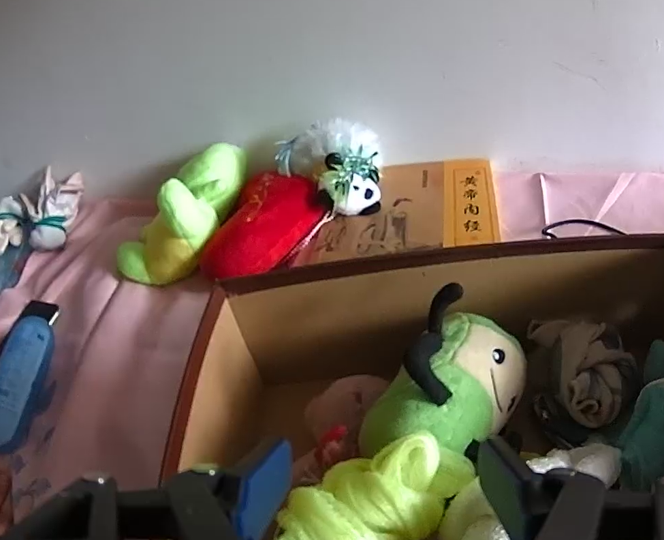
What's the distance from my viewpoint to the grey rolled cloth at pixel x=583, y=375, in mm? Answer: 270 mm
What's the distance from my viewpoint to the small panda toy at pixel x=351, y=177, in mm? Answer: 504 mm
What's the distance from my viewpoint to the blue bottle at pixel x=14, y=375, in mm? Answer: 421 mm
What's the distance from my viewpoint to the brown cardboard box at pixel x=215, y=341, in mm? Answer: 299 mm
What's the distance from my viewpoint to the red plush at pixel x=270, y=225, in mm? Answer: 475 mm
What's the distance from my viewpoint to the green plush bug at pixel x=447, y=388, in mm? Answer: 241 mm
